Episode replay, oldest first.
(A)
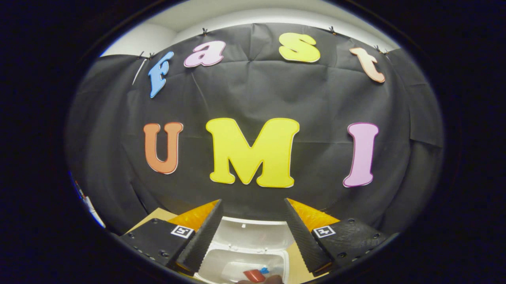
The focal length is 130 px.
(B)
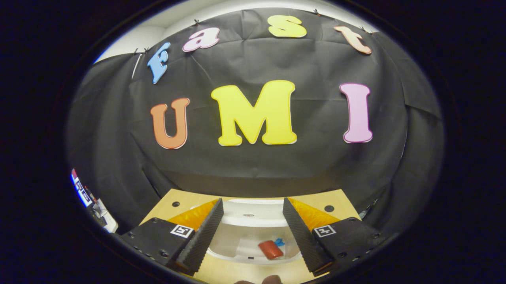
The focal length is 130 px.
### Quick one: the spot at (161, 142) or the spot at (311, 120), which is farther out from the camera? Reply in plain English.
From the camera's viewpoint, the farther of the spot at (311, 120) and the spot at (161, 142) is the spot at (161, 142).

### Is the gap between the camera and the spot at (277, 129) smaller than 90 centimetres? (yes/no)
Yes

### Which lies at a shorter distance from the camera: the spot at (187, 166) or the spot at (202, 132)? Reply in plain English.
In the depth comparison of the spot at (187, 166) and the spot at (202, 132), the closer one is the spot at (202, 132).

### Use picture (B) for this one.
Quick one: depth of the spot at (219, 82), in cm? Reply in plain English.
Along the camera's viewing axis, the spot at (219, 82) is 44.6 centimetres out.

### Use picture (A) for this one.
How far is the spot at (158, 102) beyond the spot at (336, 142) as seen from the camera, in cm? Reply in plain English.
Along the optical axis, the spot at (158, 102) is offset behind the spot at (336, 142) by 8.9 centimetres.

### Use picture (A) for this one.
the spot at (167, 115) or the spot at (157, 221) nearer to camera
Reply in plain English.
Of the spot at (167, 115) and the spot at (157, 221), the camera is closer to the spot at (157, 221).

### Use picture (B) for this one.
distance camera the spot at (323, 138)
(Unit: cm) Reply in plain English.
The spot at (323, 138) appears at a camera distance of 46.3 centimetres.

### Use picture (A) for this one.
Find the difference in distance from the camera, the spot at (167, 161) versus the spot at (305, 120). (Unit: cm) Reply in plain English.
The distance from the camera to the spot at (167, 161) exceeds that to the spot at (305, 120) by 11.5 centimetres.

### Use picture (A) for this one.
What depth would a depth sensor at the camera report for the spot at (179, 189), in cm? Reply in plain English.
The image puts the spot at (179, 189) at a depth of 52.7 centimetres.

